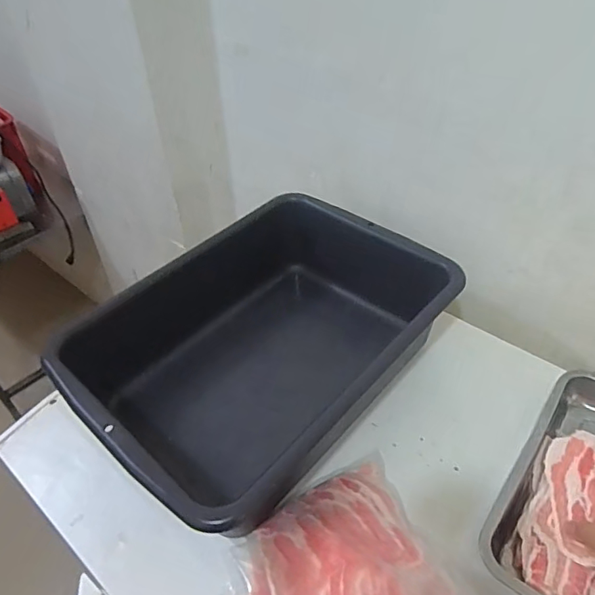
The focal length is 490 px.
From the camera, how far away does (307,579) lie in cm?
49.1

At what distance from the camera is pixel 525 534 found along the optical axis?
56.7cm

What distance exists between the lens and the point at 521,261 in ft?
2.629

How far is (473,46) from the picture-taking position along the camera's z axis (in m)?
0.756

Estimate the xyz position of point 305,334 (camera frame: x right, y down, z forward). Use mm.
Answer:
(13, 64, 840)

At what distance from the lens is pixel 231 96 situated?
3.399ft

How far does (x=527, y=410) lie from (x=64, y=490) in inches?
25.99

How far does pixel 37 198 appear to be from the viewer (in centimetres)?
149.3

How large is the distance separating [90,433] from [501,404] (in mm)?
563

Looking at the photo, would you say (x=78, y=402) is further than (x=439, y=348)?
No

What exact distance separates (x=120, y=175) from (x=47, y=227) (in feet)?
1.407

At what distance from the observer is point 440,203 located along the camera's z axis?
0.869 m

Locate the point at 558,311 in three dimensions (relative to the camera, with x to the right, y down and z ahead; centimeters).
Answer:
(43.4, 2.3, 81.0)

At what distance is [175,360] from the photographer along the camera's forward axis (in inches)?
30.69

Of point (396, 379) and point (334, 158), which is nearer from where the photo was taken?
point (396, 379)

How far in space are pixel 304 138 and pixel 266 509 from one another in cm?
70.3

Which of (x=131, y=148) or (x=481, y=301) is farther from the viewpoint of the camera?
(x=131, y=148)

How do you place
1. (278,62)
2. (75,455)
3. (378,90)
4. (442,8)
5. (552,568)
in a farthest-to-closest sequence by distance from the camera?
1. (278,62)
2. (378,90)
3. (442,8)
4. (75,455)
5. (552,568)

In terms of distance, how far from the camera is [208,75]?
1.078m

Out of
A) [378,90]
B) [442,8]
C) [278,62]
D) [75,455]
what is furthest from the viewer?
[278,62]

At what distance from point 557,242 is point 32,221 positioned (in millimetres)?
1463

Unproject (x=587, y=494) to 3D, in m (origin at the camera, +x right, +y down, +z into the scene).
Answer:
(0.340, 0.231, 0.572)

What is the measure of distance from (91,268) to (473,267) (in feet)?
4.556
